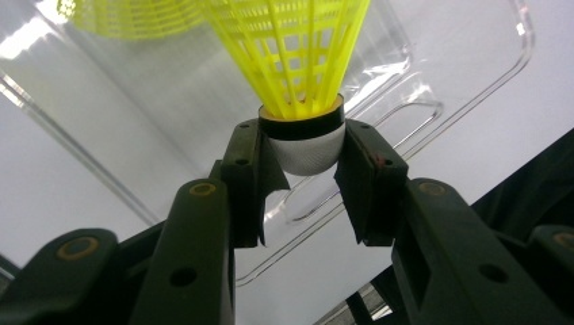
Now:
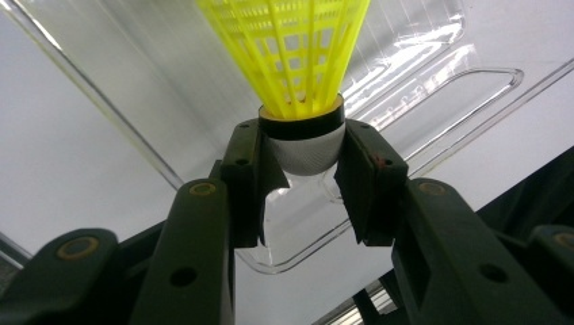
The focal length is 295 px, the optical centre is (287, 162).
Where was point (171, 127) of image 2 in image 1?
[155, 160]
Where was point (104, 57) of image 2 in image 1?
[95, 104]
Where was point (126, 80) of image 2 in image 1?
[114, 122]
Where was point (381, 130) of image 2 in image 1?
hidden
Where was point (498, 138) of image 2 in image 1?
[459, 155]
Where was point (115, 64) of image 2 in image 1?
[104, 109]
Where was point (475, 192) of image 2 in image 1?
hidden
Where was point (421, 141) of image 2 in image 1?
hidden
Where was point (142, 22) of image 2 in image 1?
[126, 73]
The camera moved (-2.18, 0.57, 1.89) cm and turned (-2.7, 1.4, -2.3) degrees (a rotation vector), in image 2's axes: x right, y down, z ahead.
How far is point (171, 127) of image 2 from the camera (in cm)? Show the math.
In image 1: (155, 160)
Lens distortion: small
Corrected for the turn = (155, 160) rotated by (2.7, -1.4, 2.3) degrees = (146, 140)
Disparity in x = 146 − 171 = -25 px
Pixels from centre = 146 − 287 = -141 px
Depth = (focal length × move right − pixels from centre × move ahead) ÷ disparity = (295 × (-2.18) − (-141) × 1.89) ÷ (-25) = (-643.1 − (-266.49)) ÷ (-25) = -376.61 ÷ (-25) = 15.1 cm
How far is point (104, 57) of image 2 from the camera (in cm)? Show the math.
In image 1: (95, 104)
Lens distortion: small
Corrected for the turn = (95, 104) rotated by (2.7, -1.4, 2.3) degrees = (85, 80)
Disparity in y = 80 − 57 = 23 px
Pixels from centre = 80 − 162 = -82 px
Depth = (focal length × move down − pixels from centre × move ahead) ÷ disparity = (295 × 0.57 − (-82) × 1.89) ÷ 23 = (168.15 − (-154.98)) ÷ 23 = 323.13 ÷ 23 = 14.0 cm
